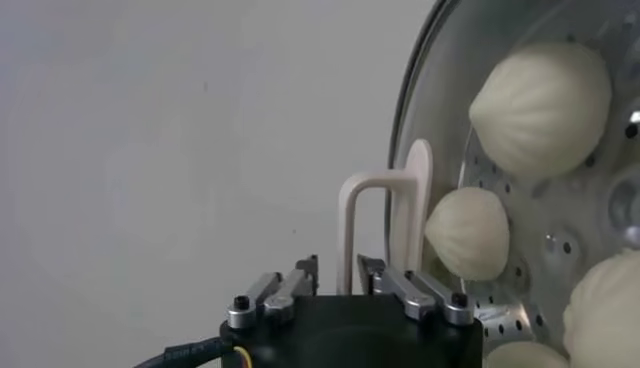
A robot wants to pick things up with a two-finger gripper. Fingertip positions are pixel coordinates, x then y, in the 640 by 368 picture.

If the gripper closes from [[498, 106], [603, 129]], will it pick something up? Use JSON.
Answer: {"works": true}

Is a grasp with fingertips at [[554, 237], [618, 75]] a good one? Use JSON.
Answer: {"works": false, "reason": "slips"}

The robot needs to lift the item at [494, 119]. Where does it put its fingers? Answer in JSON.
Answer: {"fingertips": [[517, 184], [567, 31]]}

